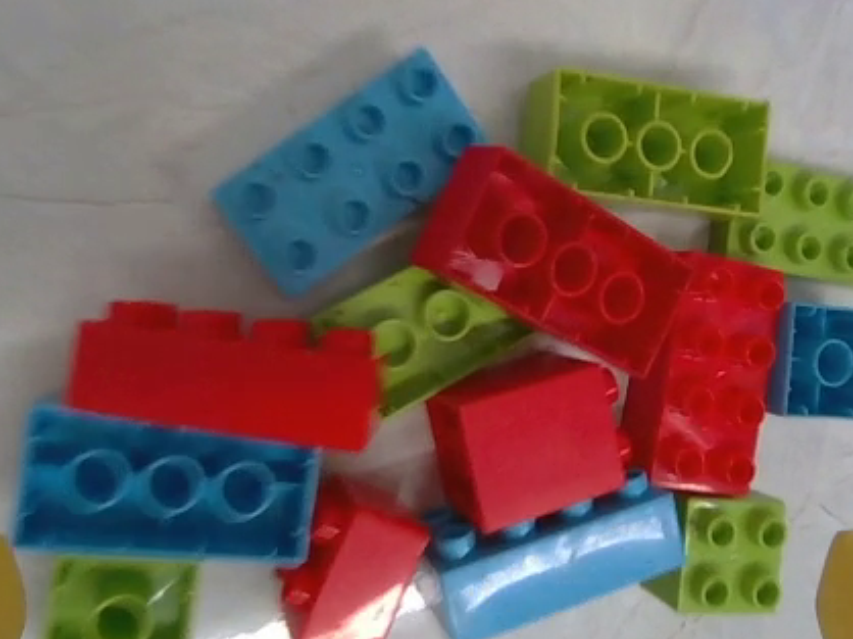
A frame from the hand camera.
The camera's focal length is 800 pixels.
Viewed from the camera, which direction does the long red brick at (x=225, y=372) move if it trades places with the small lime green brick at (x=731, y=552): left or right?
right
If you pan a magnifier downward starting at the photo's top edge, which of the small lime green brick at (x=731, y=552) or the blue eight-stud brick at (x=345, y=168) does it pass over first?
the blue eight-stud brick
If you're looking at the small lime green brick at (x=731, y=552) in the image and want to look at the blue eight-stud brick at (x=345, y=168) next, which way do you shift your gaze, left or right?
left
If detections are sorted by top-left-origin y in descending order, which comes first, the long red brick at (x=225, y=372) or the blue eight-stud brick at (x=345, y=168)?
the long red brick
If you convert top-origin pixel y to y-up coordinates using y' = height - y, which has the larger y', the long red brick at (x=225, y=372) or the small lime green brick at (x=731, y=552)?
the long red brick
